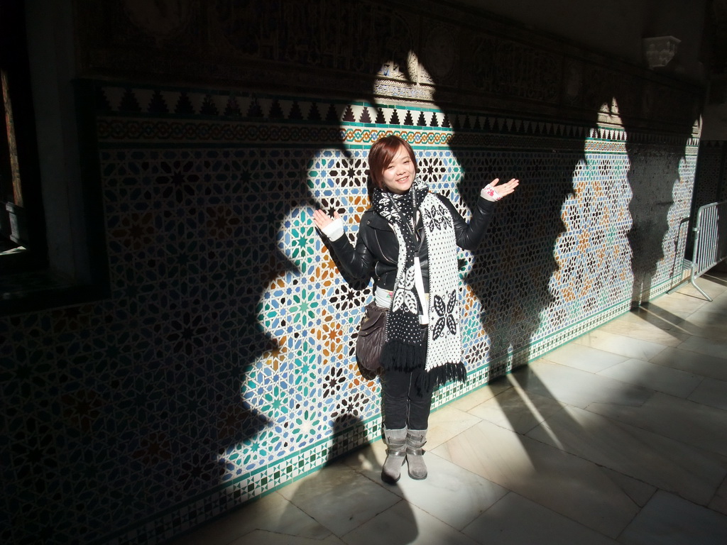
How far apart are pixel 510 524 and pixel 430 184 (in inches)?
60.9

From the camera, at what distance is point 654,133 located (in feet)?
16.1

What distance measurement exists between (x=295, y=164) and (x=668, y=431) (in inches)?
91.3

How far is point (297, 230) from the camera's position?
2.16 meters

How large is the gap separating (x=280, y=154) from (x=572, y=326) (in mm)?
2984

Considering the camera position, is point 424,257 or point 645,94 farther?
point 645,94

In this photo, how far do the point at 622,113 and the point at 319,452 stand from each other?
11.6ft

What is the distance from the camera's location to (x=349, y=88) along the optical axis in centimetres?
225

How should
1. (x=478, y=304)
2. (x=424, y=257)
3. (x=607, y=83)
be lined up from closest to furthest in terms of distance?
(x=424, y=257), (x=478, y=304), (x=607, y=83)

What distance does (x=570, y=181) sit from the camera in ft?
12.5

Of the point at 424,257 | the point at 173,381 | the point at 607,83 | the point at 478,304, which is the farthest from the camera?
the point at 607,83

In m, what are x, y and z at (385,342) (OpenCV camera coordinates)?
(0.09, 0.29, 2.29)

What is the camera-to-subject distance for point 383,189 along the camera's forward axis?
227cm

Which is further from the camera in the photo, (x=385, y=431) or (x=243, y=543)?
(x=385, y=431)

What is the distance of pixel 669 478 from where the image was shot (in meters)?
2.41

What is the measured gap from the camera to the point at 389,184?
2221 mm

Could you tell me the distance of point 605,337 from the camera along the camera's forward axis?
4312 millimetres

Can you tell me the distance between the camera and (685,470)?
8.14ft

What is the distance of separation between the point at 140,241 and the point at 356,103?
3.49 feet

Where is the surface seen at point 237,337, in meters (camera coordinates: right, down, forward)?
(-0.46, 0.24, 2.04)

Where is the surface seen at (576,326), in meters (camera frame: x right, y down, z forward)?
(1.64, 0.41, 4.25)

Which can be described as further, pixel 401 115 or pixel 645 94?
pixel 645 94

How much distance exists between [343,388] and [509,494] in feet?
2.71
